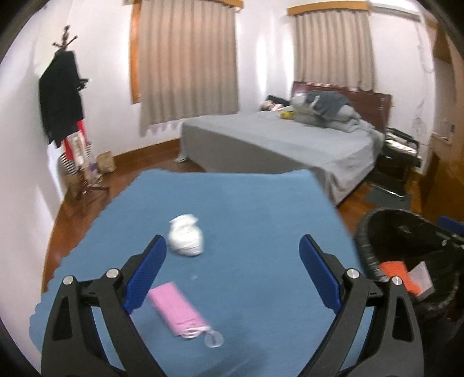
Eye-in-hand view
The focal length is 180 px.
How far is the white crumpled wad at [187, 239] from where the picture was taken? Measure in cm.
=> 27.7 cm
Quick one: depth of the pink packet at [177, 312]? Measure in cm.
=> 17.4 cm
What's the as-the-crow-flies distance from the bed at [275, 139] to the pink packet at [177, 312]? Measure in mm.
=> 1059 mm
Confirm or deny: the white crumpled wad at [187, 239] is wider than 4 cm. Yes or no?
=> yes
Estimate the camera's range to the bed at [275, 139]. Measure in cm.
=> 106.5 cm
